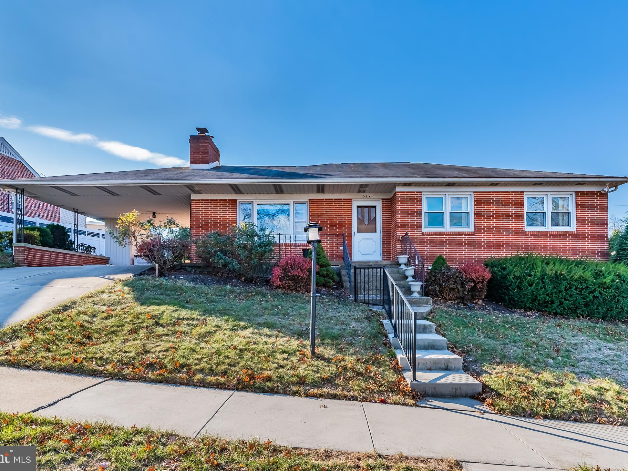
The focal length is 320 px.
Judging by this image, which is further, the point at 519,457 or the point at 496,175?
the point at 496,175

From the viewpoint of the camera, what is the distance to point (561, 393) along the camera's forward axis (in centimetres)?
454

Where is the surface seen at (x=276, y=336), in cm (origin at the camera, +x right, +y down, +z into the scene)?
(-65, 176, 561)

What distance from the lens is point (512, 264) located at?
28.5 feet

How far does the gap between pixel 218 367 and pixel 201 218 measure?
7732 mm

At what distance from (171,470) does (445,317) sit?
620 centimetres

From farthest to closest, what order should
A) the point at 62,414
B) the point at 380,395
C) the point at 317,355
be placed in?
the point at 317,355 → the point at 380,395 → the point at 62,414

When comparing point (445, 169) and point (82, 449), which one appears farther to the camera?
point (445, 169)

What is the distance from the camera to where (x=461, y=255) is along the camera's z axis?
10517mm

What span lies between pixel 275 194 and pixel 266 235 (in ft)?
7.82

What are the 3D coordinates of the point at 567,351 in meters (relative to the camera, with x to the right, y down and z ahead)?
(4.66, 2.14, 5.96)

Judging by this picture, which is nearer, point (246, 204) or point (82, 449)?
point (82, 449)

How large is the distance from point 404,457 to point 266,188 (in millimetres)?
9165

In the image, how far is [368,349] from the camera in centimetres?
547

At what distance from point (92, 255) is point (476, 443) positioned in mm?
16542

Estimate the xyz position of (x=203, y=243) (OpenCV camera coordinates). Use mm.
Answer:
(-3363, 238, 9720)

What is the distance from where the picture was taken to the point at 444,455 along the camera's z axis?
2961 millimetres

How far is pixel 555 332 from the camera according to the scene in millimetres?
6792

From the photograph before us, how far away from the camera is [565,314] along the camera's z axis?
8014 millimetres

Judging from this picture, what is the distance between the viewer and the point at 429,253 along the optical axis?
10439 millimetres

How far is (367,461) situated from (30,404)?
3.53m

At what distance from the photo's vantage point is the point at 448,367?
5.12m

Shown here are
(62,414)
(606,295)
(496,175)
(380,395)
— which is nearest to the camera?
(62,414)
